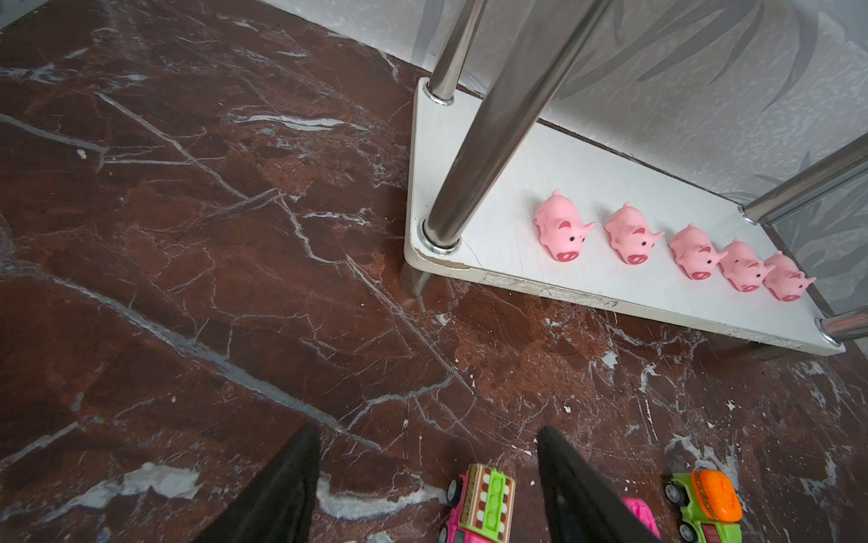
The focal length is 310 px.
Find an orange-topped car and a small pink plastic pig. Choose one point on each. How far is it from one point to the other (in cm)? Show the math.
Orange-topped car: pixel (700, 491), depth: about 22.6 cm
Small pink plastic pig: pixel (562, 229), depth: about 21.8 cm
Gap in the image plane: about 21.0 cm
Depth gap = 22.6 - 21.8 = 0.8 cm
Distance = sqrt(gap in the image plane^2 + depth gap^2) = sqrt(21.0^2 + 0.8^2) = 21.0 cm
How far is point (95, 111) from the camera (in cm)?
23.2
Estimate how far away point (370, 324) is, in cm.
22.7
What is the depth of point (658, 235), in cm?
25.3
